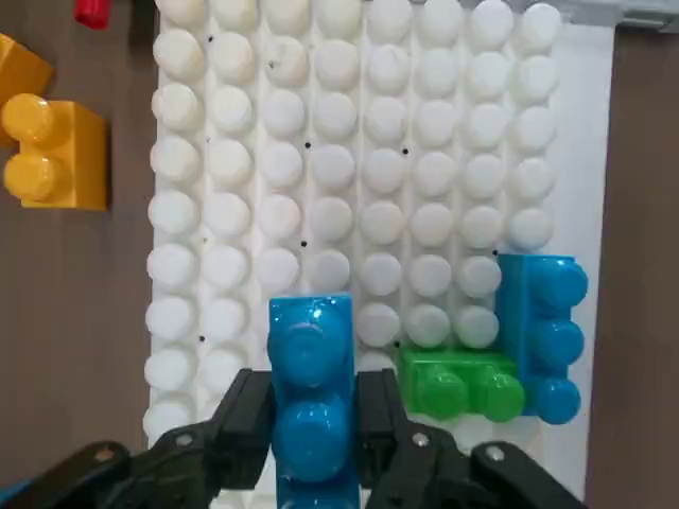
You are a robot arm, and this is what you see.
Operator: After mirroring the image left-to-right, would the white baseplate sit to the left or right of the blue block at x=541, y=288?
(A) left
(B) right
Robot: (B) right
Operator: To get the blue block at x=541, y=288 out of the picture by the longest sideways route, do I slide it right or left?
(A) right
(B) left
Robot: (B) left
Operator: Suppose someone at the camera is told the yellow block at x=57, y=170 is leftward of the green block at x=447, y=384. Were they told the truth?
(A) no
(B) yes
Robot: (B) yes
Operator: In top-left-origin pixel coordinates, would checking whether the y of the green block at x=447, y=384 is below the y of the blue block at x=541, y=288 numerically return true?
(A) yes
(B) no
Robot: (B) no
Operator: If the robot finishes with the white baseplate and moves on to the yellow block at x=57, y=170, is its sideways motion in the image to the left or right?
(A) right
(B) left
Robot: (B) left
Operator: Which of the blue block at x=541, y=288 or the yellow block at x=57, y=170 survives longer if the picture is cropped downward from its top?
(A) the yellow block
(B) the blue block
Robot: (B) the blue block
